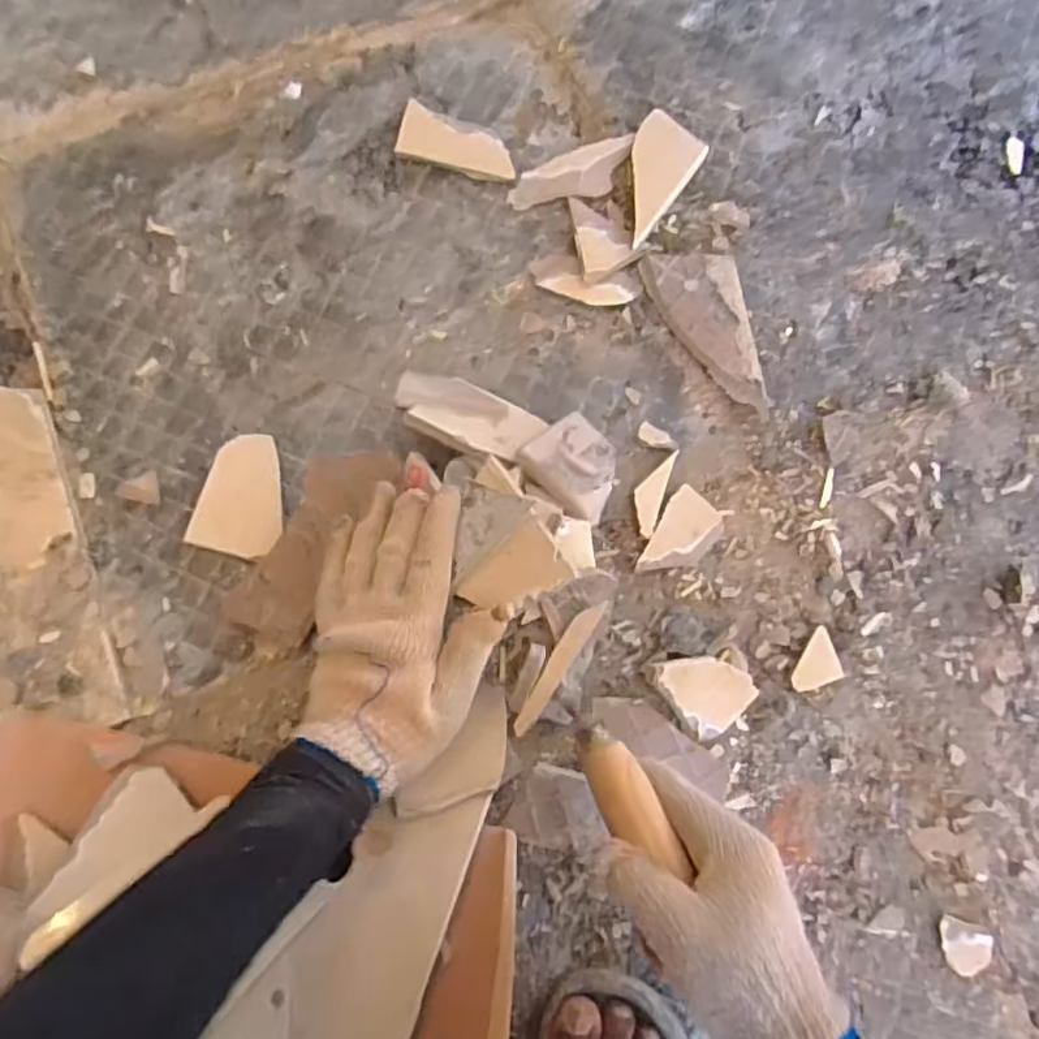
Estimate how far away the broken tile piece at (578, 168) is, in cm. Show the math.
Edge pixels: (508, 193), (625, 159)
Actual size: about 10.2 cm
Apparent size = sqrt((625 - 508)^2 + (193 - 159)^2) = 122 px
Focal length: about 730 px
Depth = focal length * actual size / apparent size = 730 * 10.2 / 122 = 61.0 cm
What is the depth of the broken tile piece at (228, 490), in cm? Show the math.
Edge pixels: (244, 434), (244, 560)
Actual size: about 9.3 cm
Apparent size = 560 - 434 = 126 px
Depth = focal length * actual size / apparent size = 730 * 9.3 / 126 = 53.9 cm
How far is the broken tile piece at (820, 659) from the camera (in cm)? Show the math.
Edge pixels: (817, 627), (838, 680)
Actual size: about 4.3 cm
Apparent size = sqrt((838 - 817)^2 + (680 - 627)^2) = 57 px
Depth = focal length * actual size / apparent size = 730 * 4.3 / 57 = 55.1 cm
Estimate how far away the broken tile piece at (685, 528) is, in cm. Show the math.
Edge pixels: (687, 484), (643, 571)
Actual size: about 7.4 cm
Apparent size = sqrt((687 - 643)^2 + (571 - 484)^2) = 97 px
Depth = focal length * actual size / apparent size = 730 * 7.4 / 97 = 55.7 cm
